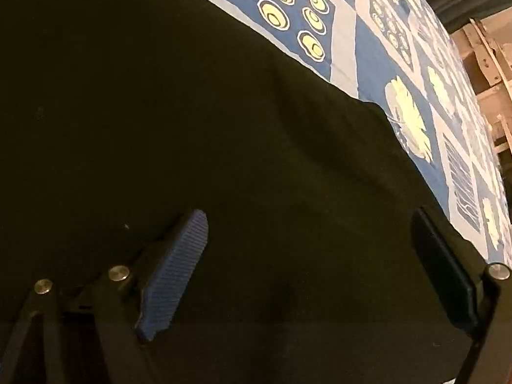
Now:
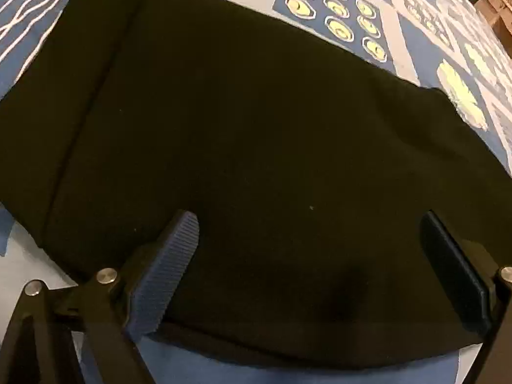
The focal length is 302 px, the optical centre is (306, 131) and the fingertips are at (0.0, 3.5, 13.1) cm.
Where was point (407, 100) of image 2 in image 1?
[327, 108]
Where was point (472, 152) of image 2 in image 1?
[401, 184]
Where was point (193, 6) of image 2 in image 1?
out of view
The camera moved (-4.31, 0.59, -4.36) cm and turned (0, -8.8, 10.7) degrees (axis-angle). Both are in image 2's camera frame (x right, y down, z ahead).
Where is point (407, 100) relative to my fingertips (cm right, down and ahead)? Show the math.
Same point in image 1: (327, 108)
Lens distortion: too large to triangulate
Depth by eye ~ 23.5 cm
Right of the camera ~ 8.1 cm
Down from the camera ~ -2.5 cm
From the fingertips = (right, down, depth) - fingertips = (8.1, -2.5, 23.5) - (0.0, 3.5, 13.1) = (8.1, -6.0, 10.4) cm
Between the fingers? no
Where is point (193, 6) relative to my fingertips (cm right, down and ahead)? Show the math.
Same point in image 1: out of view, so can't triangulate
Depth by eye ~ 15.0 cm
Right of the camera ~ -6.3 cm
Down from the camera ~ -7.0 cm
From the fingertips = (right, down, depth) - fingertips = (-6.3, -7.0, 15.0) - (0.0, 3.5, 13.1) = (-6.3, -10.5, 1.9) cm
Between the fingers? no
